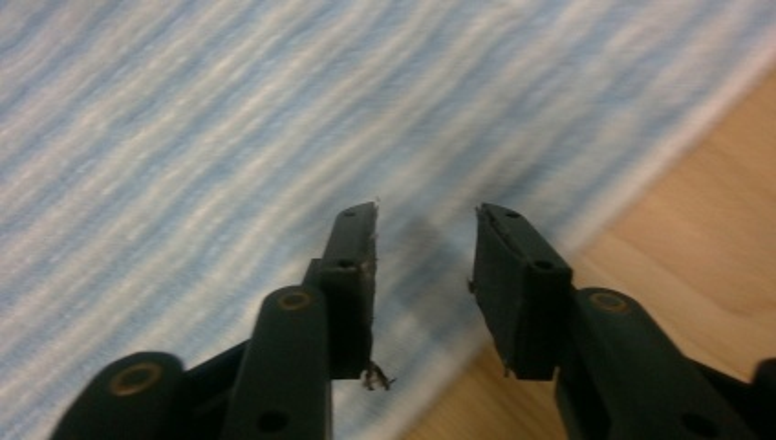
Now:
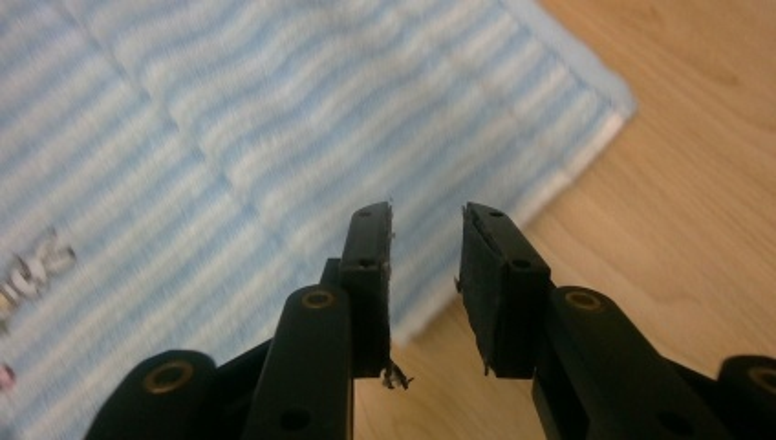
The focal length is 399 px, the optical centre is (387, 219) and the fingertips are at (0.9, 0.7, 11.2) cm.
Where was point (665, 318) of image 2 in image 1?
[740, 332]
